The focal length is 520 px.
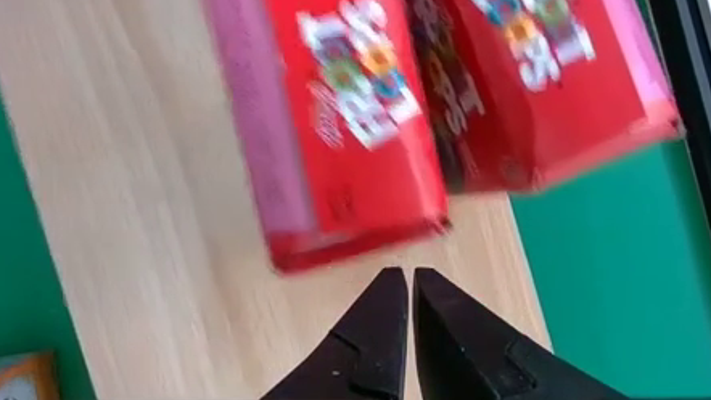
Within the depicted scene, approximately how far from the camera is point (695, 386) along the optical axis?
29.4cm

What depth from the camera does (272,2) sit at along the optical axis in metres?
0.107

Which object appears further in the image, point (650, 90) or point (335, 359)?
point (650, 90)

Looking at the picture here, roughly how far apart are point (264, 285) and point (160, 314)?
1.76 inches

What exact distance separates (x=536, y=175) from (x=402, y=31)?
0.043 m

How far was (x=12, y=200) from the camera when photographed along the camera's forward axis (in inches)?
10.25

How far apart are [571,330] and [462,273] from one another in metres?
0.098

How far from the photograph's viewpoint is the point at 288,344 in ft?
0.742

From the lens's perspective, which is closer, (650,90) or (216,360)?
(650,90)

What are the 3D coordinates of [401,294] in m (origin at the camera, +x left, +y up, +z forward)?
(-0.008, -0.017, 0.091)

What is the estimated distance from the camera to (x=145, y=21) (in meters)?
0.224

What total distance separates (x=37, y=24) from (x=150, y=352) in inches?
5.64

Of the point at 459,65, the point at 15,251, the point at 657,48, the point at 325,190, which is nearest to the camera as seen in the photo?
the point at 325,190

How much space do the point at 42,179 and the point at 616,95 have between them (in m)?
0.214

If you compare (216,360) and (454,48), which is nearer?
(454,48)

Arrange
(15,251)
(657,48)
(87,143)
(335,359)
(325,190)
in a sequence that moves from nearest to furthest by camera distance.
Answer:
(335,359) → (325,190) → (87,143) → (15,251) → (657,48)

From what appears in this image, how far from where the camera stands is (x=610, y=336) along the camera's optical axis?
29.0 cm

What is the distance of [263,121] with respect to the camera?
10.7 centimetres

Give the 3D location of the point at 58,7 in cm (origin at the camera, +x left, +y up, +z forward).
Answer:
(12.2, 8.0, 22.1)

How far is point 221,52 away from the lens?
0.363 ft

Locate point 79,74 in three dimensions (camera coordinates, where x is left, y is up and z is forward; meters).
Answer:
(0.114, 0.052, 0.221)

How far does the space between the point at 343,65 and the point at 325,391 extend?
0.068m

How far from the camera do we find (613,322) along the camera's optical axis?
29.0 centimetres
